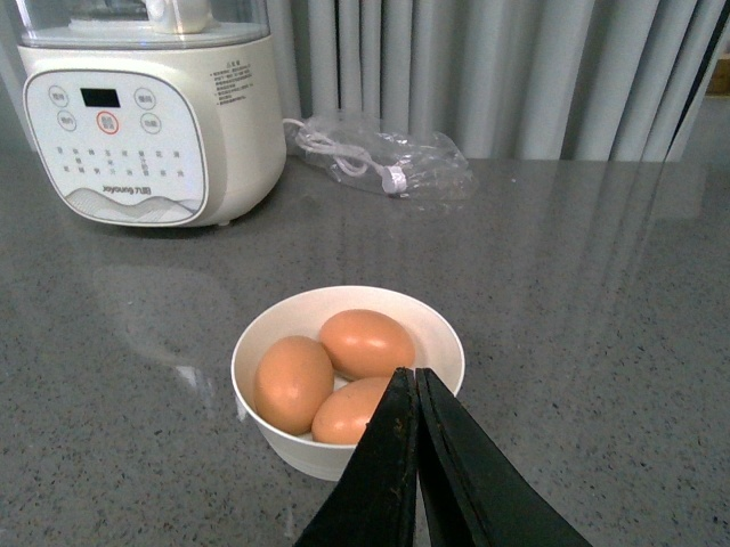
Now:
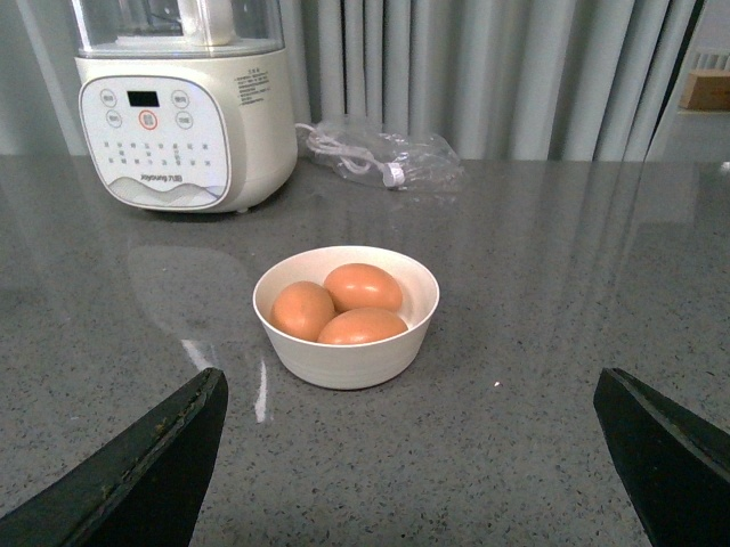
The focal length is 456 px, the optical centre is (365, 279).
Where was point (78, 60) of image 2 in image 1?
[21, 50]
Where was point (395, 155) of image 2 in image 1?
[396, 158]
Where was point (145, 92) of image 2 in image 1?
[102, 90]
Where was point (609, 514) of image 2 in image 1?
out of view
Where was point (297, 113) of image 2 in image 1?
[285, 106]
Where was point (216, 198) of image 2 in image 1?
[191, 213]
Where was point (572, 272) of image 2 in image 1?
[605, 306]
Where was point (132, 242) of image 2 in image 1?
[95, 264]
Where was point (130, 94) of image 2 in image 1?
[84, 91]
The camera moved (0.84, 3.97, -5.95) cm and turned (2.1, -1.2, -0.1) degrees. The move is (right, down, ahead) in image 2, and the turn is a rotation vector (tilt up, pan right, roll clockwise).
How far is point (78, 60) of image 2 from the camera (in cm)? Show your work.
Same point in image 1: (21, 50)
Lens distortion: small
Corrected for the turn = (21, 50) rotated by (-2.1, 1.2, 0.1) degrees = (42, 73)
Parallax in x = 42 - 78 = -36 px
Pixels from centre = 42 - 365 = -323 px
Depth = (focal length * move right - pixels from centre * move ahead) / parallax = (456 * 0.84 - (-323) * (-5.95)) / (-36) = (383.04 - 1921.85) / (-36) = -1538.81 / (-36) = 42.7 cm
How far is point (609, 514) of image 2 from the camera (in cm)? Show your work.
Same point in image 1: out of view, so can't triangulate
Depth: about 21.0 cm
